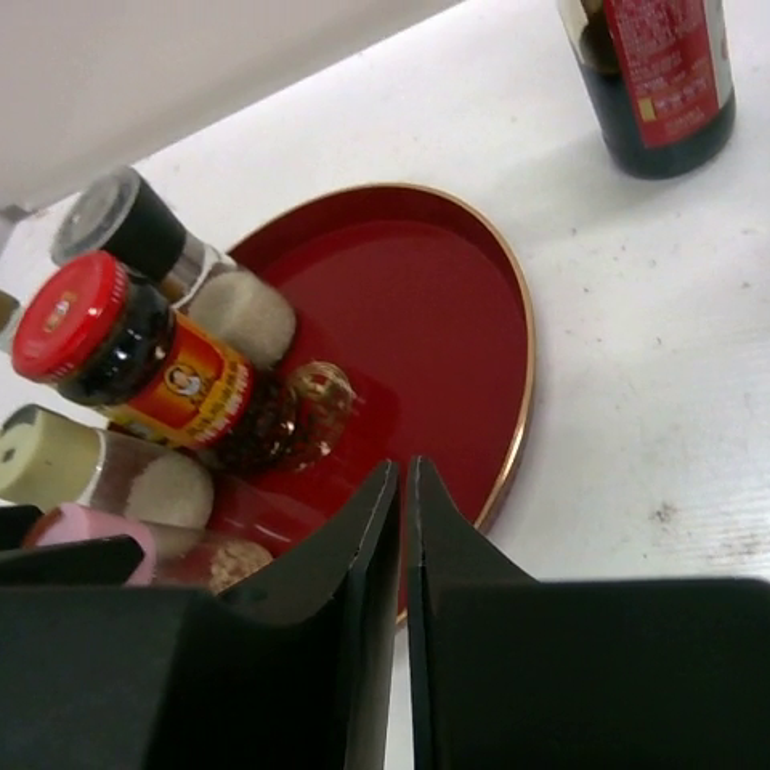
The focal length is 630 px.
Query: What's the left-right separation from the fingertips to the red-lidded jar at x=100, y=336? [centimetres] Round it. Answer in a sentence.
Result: Measured sideways from the fingers, the position of the red-lidded jar at x=100, y=336 is 13 centimetres to the left.
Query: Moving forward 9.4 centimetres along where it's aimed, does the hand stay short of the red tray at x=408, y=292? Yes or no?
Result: Yes
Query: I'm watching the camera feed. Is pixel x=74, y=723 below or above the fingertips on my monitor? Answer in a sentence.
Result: Pixel x=74, y=723 appears below the fingertips in the picture.
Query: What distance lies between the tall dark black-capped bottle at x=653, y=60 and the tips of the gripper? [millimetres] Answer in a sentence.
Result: The gap between the jaw tips and the tall dark black-capped bottle at x=653, y=60 is about 223 millimetres.
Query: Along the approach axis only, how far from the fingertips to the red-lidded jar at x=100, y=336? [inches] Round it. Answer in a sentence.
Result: The approach depth from the fingertips to the red-lidded jar at x=100, y=336 is about 4 inches.
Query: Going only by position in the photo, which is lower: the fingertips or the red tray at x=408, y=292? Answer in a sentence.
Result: In the photo, the fingertips appear lower than the red tray at x=408, y=292.
